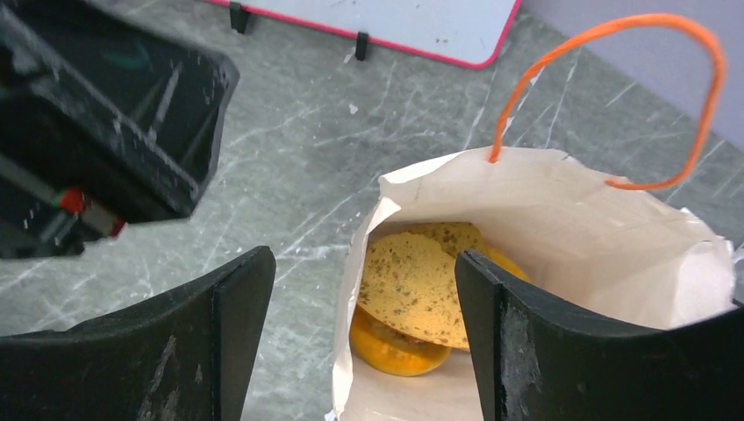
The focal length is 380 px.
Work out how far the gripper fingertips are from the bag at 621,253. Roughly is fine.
0.23 m away.

